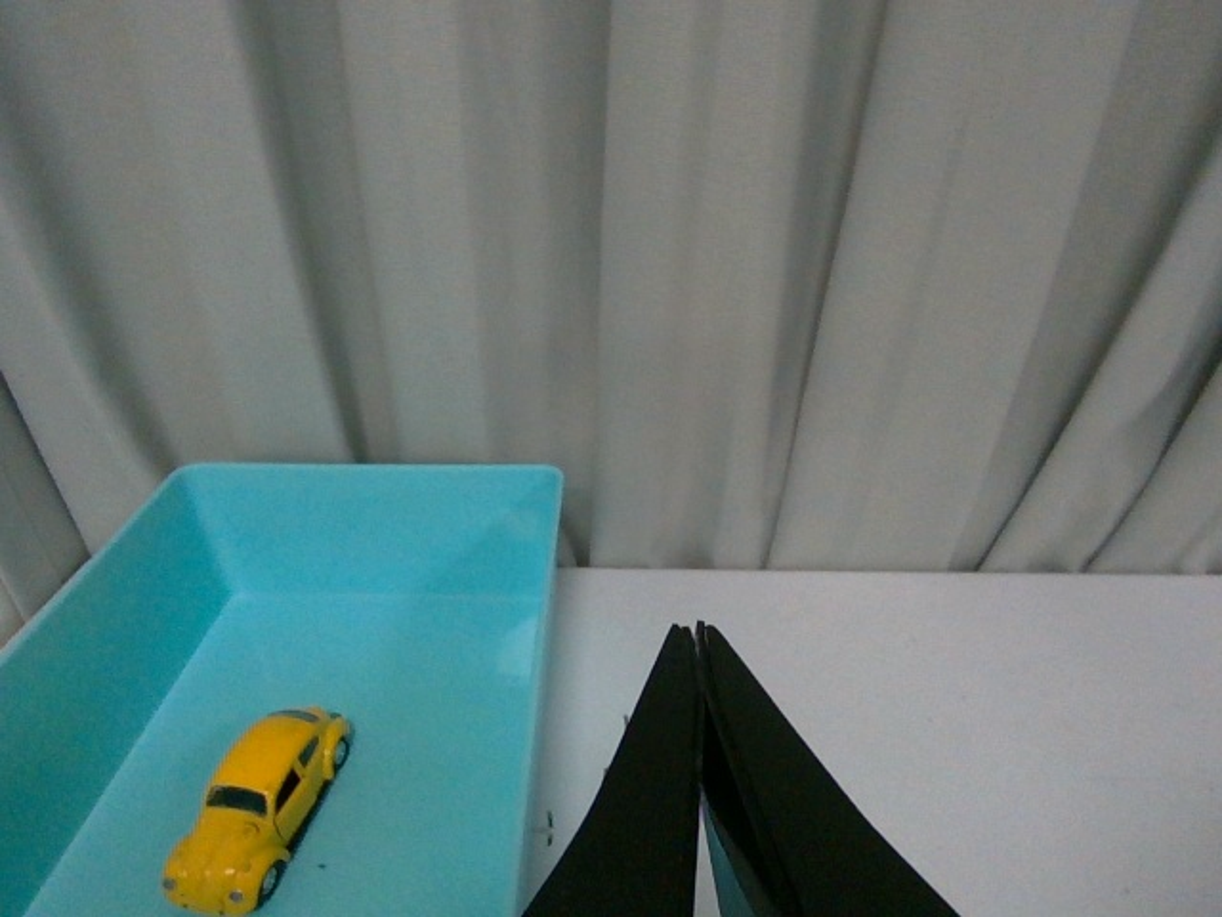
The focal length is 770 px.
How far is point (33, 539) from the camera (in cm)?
50.8
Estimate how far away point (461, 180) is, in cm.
38.4
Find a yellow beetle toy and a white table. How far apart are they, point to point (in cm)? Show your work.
Yellow beetle toy: at (254, 837), depth ~ 33.9 cm
White table: at (993, 726), depth ~ 44.5 cm
Offset in the image plane ~ 38.5 cm
Depth offset = 44.5 - 33.9 = 10.6 cm
Total distance = sqrt(offset in the image plane**2 + depth offset**2) = sqrt(38.5**2 + 10.6**2) = 39.9 cm
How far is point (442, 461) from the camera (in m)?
0.487
